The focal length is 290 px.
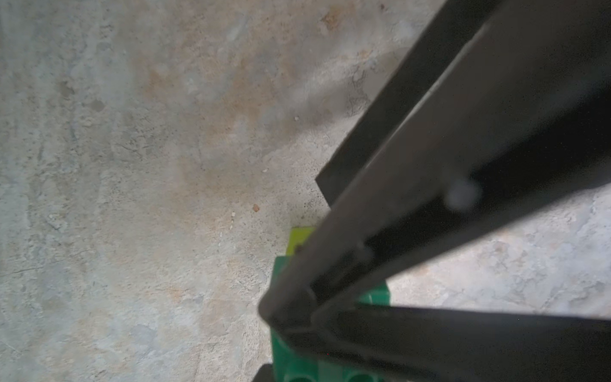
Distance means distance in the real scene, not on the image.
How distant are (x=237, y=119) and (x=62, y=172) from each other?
0.083m

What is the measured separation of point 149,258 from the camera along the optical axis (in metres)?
0.152

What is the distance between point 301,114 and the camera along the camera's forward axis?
0.426ft

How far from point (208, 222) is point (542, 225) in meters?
0.174

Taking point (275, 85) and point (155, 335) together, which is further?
point (155, 335)

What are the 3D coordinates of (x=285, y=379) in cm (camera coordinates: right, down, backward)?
(-0.5, 4.6, -7.3)

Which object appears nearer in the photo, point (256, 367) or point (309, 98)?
point (309, 98)

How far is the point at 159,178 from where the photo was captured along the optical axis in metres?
0.141

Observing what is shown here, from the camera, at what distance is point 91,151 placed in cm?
13.9

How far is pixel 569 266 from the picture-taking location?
146 mm

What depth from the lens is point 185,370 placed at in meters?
0.174

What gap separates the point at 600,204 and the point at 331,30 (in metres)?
0.159

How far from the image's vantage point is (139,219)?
14.7 centimetres

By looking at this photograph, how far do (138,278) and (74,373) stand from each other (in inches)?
3.07

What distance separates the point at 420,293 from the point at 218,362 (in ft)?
0.412

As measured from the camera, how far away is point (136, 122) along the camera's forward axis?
134mm

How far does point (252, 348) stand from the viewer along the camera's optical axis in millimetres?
168

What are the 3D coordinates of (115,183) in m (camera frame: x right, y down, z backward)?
(-0.086, -0.003, -0.142)

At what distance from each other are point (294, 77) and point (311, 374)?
104mm

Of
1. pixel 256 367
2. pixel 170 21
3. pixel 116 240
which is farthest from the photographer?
pixel 256 367

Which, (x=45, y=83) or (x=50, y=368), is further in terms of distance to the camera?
(x=50, y=368)

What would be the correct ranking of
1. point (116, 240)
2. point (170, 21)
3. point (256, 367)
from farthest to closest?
point (256, 367)
point (116, 240)
point (170, 21)

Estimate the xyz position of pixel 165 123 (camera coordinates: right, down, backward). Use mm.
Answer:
(-60, -27, -134)
